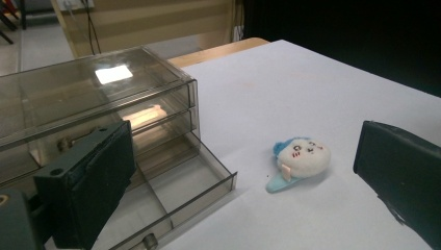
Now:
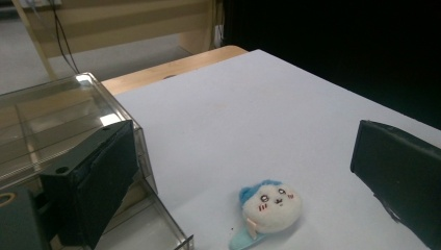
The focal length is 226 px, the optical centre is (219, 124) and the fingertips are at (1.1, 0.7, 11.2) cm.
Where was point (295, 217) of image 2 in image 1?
[325, 165]
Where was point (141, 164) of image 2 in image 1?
[191, 115]
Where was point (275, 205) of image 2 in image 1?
[306, 153]
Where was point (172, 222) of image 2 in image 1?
[218, 164]
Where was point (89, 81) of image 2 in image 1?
[146, 50]
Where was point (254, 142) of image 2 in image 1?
[283, 112]
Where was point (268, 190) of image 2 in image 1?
[300, 142]
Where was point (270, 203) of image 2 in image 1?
[303, 151]
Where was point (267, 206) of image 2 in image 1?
[300, 154]
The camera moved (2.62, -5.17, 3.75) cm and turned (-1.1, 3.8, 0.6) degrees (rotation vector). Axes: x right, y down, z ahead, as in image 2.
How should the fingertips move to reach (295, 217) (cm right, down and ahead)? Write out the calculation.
Match in image 1: (325, 165)
Lens distortion: small
With the camera's turn undone = (325, 165) rotated by (1.1, -3.8, -0.6) degrees = (307, 158)
Shift in y = 158 - 217 = -59 px
Pixels from centre = 158 - 124 = 34 px
Depth = (focal length * move down - pixels from centre * move ahead) / shift = (226 * (-5.17) - 34 * 3.75) / (-59) = (-1168.42 - 127.5) / (-59) = -1295.92 / (-59) = 22.0 cm
Right of the camera = (x - centre x) * depth / focal length = (295 - 219) * 22.0 / 226 = 7.4 cm
Down from the camera = (y - centre y) * depth / focal length = (217 - 124) * 22.0 / 226 = 9.1 cm
From the fingertips = (right, down, depth) - fingertips = (7.4, 9.1, 22.0) - (1.1, 0.7, 11.2) = (6.3, 8.4, 10.8) cm
Between the fingers? no
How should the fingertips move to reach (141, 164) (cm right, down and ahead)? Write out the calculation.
Match in image 1: (191, 115)
Lens distortion: small
With the camera's turn undone = (191, 115) rotated by (1.1, -3.8, -0.6) degrees = (175, 111)
Shift in y = 111 - 164 = -53 px
Pixels from centre = 111 - 124 = -13 px
Depth = (focal length * move down - pixels from centre * move ahead) / shift = (226 * (-5.17) - (-13) * 3.75) / (-53) = (-1168.42 - (-48.75)) / (-53) = -1119.67 / (-53) = 21.1 cm
Right of the camera = (x - centre x) * depth / focal length = (141 - 219) * 21.1 / 226 = -7.3 cm
Down from the camera = (y - centre y) * depth / focal length = (164 - 124) * 21.1 / 226 = 3.7 cm
From the fingertips = (right, down, depth) - fingertips = (-7.3, 3.7, 21.1) - (1.1, 0.7, 11.2) = (-8.4, 3.0, 9.9) cm
Between the fingers? no
